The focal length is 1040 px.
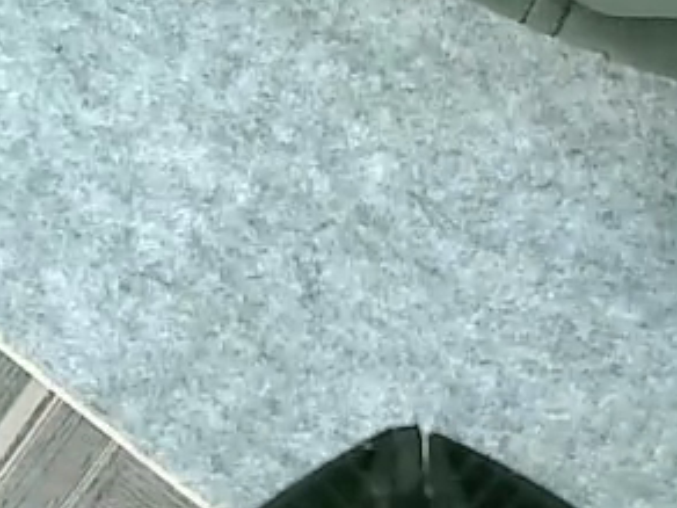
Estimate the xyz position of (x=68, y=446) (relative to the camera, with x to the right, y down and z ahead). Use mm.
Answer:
(-234, 169, 957)

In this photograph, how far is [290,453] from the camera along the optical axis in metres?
0.226

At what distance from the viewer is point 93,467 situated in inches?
37.68

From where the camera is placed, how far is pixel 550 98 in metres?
0.195

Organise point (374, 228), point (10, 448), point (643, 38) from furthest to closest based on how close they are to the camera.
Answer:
point (10, 448) → point (374, 228) → point (643, 38)

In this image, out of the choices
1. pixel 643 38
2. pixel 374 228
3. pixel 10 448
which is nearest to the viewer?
pixel 643 38

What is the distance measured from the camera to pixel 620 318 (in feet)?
0.660

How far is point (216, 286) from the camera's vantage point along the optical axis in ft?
0.724

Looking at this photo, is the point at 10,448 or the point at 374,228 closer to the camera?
the point at 374,228

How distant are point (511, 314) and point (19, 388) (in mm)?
815

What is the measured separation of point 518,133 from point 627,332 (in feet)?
0.148

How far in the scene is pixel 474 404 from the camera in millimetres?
213

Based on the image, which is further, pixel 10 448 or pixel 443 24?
pixel 10 448

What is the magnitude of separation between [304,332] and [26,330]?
0.060m

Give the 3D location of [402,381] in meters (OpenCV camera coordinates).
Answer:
(0.013, 0.026, 0.216)

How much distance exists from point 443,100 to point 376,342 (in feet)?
0.168

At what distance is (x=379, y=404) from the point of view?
0.218 metres

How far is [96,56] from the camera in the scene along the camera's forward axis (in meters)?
0.215

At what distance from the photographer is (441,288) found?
0.686 feet

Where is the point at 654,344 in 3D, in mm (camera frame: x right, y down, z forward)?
(62, 18, 201)

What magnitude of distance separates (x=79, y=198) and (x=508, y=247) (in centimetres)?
8.8

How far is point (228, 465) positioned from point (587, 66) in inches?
4.46

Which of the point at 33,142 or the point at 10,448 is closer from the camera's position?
the point at 33,142
